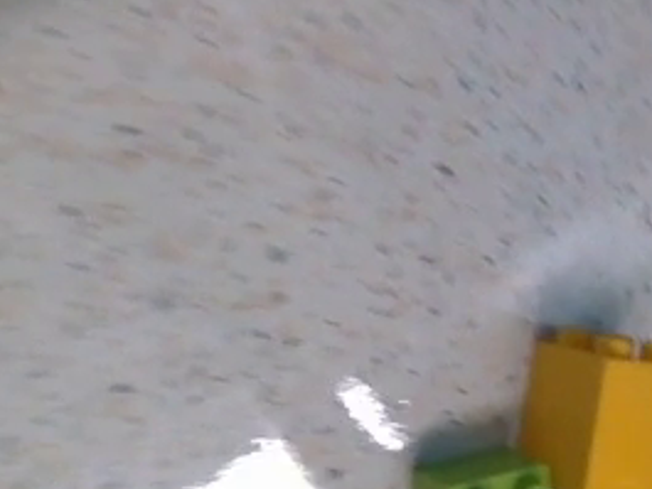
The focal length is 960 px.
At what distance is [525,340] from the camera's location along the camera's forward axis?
262 mm

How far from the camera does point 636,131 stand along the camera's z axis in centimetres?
27.4

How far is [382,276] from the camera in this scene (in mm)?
243

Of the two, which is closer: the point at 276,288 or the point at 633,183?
the point at 276,288

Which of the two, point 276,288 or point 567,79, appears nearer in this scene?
point 276,288

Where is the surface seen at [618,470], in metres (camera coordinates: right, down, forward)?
(0.076, 0.059, 0.239)

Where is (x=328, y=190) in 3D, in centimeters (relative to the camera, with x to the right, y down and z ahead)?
(0.1, -1.3, 23.6)

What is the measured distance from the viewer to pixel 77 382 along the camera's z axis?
214 millimetres

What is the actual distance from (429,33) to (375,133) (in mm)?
30

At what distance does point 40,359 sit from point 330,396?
69mm

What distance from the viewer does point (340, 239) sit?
0.780 ft

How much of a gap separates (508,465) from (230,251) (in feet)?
0.30

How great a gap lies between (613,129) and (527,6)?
4.4cm

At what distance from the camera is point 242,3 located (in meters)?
0.23

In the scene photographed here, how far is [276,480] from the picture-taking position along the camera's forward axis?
23.4 cm

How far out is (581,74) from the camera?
0.869 feet

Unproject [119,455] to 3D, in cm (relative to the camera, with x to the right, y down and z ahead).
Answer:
(-4.6, 4.8, 21.9)

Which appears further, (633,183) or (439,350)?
(633,183)

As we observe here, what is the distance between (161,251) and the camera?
22.0cm

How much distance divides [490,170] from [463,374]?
5.5cm

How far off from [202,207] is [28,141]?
0.04 metres
